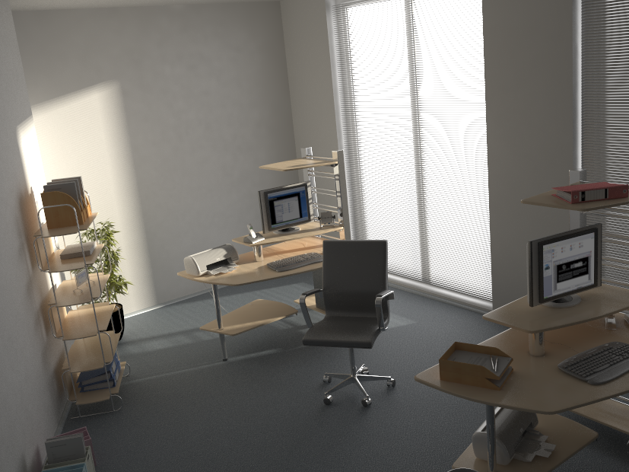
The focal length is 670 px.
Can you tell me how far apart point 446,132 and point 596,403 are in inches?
108

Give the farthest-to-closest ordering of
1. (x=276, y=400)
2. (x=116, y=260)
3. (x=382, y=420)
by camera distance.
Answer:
(x=116, y=260) > (x=276, y=400) > (x=382, y=420)

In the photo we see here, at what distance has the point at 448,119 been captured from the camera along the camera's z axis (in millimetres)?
6096

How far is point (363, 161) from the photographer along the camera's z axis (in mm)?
7001

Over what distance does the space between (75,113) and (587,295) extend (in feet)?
15.6

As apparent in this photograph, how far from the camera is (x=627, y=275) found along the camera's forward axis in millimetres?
4901

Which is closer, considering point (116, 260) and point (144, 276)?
point (116, 260)

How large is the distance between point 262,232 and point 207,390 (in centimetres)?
155

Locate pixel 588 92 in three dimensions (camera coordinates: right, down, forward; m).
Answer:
(1.97, -1.03, 4.81)

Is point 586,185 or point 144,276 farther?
point 144,276

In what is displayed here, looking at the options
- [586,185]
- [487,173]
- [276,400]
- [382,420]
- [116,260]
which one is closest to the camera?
[586,185]

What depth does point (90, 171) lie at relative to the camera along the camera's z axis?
21.2 ft

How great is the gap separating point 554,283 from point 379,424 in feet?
4.98

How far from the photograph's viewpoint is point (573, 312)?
3662mm

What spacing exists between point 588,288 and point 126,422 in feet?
10.6

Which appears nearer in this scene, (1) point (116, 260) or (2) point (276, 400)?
(2) point (276, 400)

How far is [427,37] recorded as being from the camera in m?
6.07

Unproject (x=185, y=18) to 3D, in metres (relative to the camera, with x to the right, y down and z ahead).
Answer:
(-1.30, -2.18, 6.79)

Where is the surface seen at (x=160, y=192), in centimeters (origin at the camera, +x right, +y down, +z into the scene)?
(-158, -44, 691)

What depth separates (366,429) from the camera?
439 cm

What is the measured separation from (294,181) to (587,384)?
16.7 feet

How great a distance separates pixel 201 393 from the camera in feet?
16.8

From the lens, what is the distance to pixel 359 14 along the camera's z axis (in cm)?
671
